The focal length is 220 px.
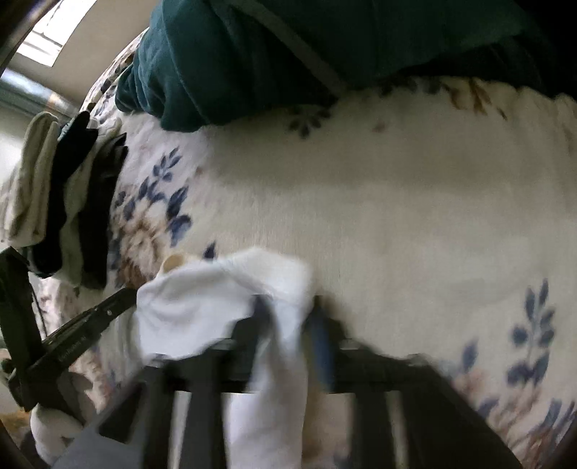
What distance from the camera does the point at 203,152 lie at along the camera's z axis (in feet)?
0.527

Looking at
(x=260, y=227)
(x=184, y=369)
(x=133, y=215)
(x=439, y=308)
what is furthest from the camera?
(x=133, y=215)

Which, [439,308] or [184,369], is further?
[439,308]

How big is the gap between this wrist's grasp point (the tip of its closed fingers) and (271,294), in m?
0.021

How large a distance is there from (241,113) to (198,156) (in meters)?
0.059

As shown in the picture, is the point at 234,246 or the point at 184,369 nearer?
the point at 184,369

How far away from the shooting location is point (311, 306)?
105mm

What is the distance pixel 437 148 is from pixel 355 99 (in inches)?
2.54

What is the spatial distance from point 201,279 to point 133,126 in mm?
279

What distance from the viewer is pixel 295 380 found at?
10.3 centimetres

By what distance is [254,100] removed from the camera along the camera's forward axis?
0.380 ft

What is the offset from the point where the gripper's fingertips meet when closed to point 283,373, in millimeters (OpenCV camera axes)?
(-3, 34, -26)

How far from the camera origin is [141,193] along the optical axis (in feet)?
0.613

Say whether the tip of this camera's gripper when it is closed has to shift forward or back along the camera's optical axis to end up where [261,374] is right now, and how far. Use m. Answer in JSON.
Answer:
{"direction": "back", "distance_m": 0.028}

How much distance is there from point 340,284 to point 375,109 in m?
0.115

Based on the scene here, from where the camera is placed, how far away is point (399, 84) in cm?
11.6

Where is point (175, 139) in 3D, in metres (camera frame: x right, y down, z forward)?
(-0.111, -0.100, 0.180)

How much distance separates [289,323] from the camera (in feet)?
0.350

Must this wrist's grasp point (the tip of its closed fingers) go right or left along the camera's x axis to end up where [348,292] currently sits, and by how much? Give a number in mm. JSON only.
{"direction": "right", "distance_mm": 30}

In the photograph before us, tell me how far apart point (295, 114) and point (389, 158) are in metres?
0.072

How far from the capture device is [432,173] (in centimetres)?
10.4

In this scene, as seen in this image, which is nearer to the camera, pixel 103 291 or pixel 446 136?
pixel 446 136

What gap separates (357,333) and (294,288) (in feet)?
0.138

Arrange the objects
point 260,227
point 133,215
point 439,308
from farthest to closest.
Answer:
1. point 133,215
2. point 260,227
3. point 439,308

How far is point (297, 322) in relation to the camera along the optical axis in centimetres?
10.5

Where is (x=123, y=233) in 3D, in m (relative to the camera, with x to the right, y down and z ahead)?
(-0.180, -0.009, 0.192)

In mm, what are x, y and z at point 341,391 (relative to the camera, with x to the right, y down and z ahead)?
(18, 51, 61)
